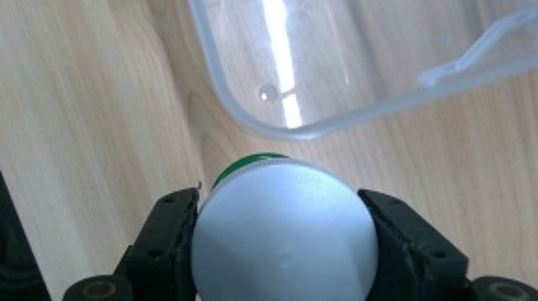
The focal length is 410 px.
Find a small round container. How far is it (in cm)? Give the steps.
Pixel: (283, 236)
Edges: (201, 213), (365, 294)
Span in the image = √((365 − 201)² + (294 − 213)²) = 183 px
Physical span ≈ 3.9 cm
Depth = focal length × physical span ÷ span in the image = 410 × 3.9 ÷ 183 = 8.7 cm
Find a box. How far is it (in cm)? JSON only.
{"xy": [336, 47], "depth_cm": 26.1}
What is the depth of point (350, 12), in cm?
26.0
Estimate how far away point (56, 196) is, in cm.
26.4
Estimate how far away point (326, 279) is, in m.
0.086
